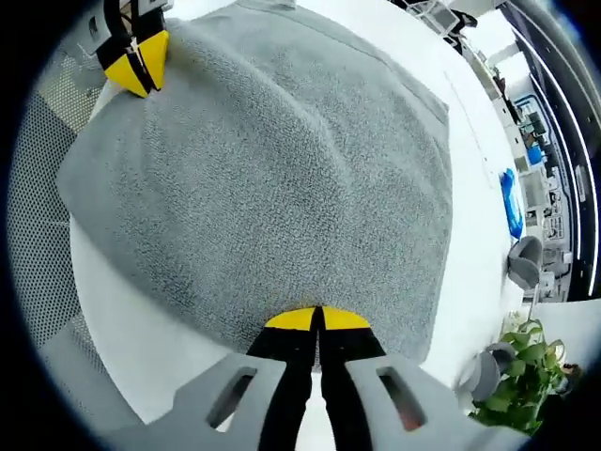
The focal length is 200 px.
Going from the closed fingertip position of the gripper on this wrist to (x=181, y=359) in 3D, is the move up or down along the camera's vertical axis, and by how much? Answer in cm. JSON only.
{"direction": "down", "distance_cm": 3.7}

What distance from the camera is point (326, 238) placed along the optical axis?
0.13 m

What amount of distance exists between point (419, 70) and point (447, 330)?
39.0cm

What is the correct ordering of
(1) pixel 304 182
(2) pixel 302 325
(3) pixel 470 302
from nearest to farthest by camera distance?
1. (2) pixel 302 325
2. (1) pixel 304 182
3. (3) pixel 470 302

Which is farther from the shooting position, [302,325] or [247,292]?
[247,292]

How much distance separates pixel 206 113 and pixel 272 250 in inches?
4.07

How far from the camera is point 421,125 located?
188 mm

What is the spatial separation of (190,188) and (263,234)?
0.05 meters

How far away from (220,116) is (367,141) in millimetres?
116

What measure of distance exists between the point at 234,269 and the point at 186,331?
0.178 ft

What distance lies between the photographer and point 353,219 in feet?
0.45

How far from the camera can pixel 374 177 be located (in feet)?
0.49

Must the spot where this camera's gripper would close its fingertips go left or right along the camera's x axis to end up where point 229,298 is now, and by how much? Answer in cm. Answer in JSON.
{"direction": "left", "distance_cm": 5.9}

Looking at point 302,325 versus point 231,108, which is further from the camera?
point 231,108

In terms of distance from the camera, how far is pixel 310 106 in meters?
0.14

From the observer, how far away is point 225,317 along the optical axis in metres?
0.10

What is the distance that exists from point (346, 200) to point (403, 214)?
0.06 meters

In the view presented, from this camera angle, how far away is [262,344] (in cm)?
6.6

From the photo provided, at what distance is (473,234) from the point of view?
8.26 inches

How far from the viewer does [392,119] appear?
6.65 inches

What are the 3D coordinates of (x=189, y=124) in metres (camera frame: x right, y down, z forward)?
(-0.081, -0.063, 0.103)

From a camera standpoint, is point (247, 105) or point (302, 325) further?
point (247, 105)

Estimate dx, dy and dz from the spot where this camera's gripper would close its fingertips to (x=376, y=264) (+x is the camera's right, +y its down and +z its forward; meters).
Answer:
(0.037, -0.021, 0.011)

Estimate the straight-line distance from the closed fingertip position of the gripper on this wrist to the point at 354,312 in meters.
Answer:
0.02

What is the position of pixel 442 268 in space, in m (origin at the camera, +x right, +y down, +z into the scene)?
(0.138, 0.052, 0.171)

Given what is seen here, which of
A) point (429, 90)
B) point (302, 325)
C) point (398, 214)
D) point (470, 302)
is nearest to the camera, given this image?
point (302, 325)

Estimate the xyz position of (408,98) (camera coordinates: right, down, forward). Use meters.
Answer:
(0.118, -0.147, 0.189)
